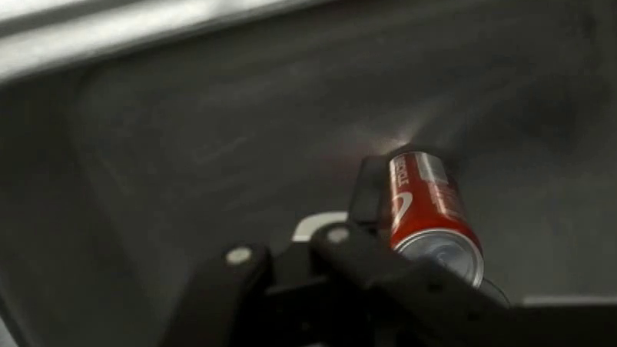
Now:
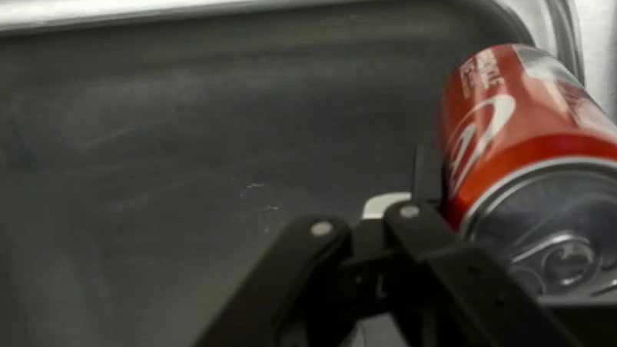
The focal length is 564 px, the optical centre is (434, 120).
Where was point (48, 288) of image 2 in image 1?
hidden
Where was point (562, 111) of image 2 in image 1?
moved
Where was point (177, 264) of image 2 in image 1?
hidden
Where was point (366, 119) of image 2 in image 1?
[495, 87]
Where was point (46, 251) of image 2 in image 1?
[178, 279]
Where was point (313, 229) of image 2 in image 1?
on the gripper
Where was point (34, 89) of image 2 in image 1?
[143, 109]
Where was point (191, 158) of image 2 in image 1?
[317, 158]
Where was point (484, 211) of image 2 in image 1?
moved
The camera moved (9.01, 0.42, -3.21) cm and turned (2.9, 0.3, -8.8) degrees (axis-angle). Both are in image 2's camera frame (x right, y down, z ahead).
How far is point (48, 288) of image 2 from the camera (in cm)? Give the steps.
In image 1: hidden, so can't triangulate
Depth ≈ 41.9 cm
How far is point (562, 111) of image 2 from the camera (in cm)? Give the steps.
In image 1: it moved, so can't triangulate
Depth ≈ 14.7 cm
